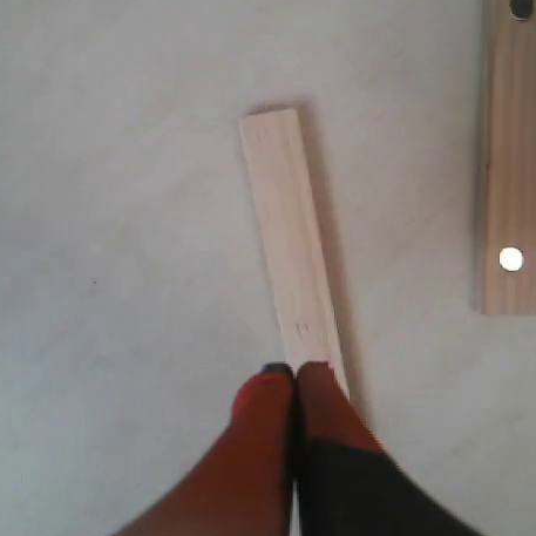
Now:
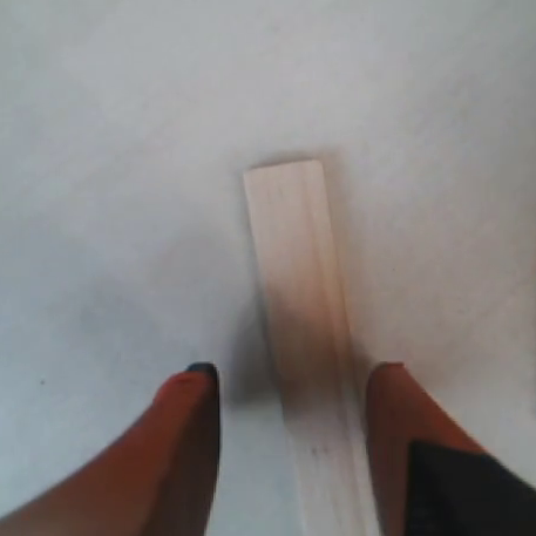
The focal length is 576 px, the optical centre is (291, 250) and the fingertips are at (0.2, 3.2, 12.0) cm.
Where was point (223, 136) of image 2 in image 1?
[223, 92]
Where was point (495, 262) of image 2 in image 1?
[430, 184]
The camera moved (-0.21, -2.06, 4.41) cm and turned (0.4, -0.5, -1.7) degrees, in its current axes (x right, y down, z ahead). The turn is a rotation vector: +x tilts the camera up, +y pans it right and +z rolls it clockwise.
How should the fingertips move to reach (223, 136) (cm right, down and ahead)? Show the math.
Same point in image 1: (223, 92)
Lens distortion: small
With the camera's turn undone = (223, 92) rotated by (-0.4, 0.5, 1.7) degrees = (233, 95)
Shift in y = 95 - 136 = -41 px
Pixels from centre = 95 - 250 = -155 px
Depth = (focal length * move down - pixels from centre * move ahead) / shift = (576 * (-2.06) - (-155) * 4.41) / (-41) = (-1186.56 - (-683.55)) / (-41) = -503.01 / (-41) = 12.3 cm
Right of the camera = (x - centre x) * depth / focal length = (223 - 291) * 12.3 / 576 = -1.5 cm
Down from the camera = (y - centre y) * depth / focal length = (136 - 250) * 12.3 / 576 = -2.4 cm
From the fingertips = (right, down, depth) - fingertips = (-1.5, -2.4, 12.3) - (0.2, 3.2, 12.0) = (-1.7, -5.6, 0.3) cm
Would the fingertips close on that exact spot? no
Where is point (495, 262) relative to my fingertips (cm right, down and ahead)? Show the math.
Same point in image 1: (430, 184)
Lens distortion: small
With the camera's turn undone = (430, 184) rotated by (-0.4, 0.5, 1.7) degrees = (437, 192)
Shift in y = 192 - 262 = -70 px
Pixels from centre = 192 - 250 = -58 px
Depth = (focal length * move down - pixels from centre * move ahead) / shift = (576 * (-2.06) - (-58) * 4.41) / (-70) = (-1186.56 - (-255.78)) / (-70) = -930.78 / (-70) = 13.3 cm
Right of the camera = (x - centre x) * depth / focal length = (495 - 291) * 13.3 / 576 = 4.7 cm
Down from the camera = (y - centre y) * depth / focal length = (262 - 250) * 13.3 / 576 = 0.3 cm
From the fingertips = (right, down, depth) - fingertips = (4.7, 0.3, 13.3) - (0.2, 3.2, 12.0) = (4.5, -2.9, 1.3) cm
Would the fingertips close on that exact spot? no
